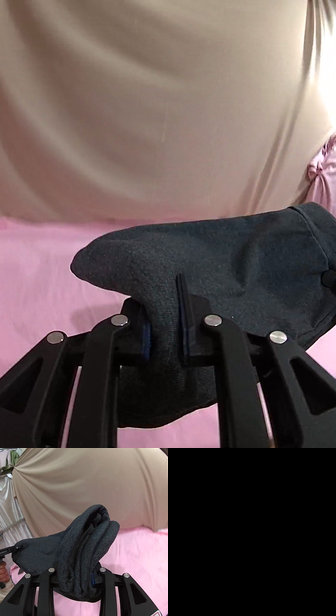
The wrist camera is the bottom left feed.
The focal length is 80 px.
<question>Which of the pink sheet at 141,558 or the pants at 83,545 is the shorter distance from the camera?
(A) the pink sheet
(B) the pants</question>
<answer>(B)</answer>
<question>Length of the straight line joining the pink sheet at 141,558 and the spot at pixel 141,508?
(A) 474 millimeters
(B) 175 millimeters
(C) 106 millimeters
(D) 288 millimeters</question>
<answer>(D)</answer>
<question>Farther one, the spot at pixel 84,595 or the spot at pixel 136,502?
(A) the spot at pixel 136,502
(B) the spot at pixel 84,595</question>
<answer>(A)</answer>
<question>What distance is the spot at pixel 141,508 from the camera at?
(A) 1538 millimeters
(B) 769 millimeters
(C) 385 millimeters</question>
<answer>(C)</answer>
<question>Tell me how far into the scene the spot at pixel 90,527 sits, measured from the camera.
(A) 60 millimeters
(B) 98 millimeters</question>
<answer>(B)</answer>
<question>In this picture, how far from the camera is the spot at pixel 96,540?
(A) 87 millimeters
(B) 55 millimeters</question>
<answer>(A)</answer>
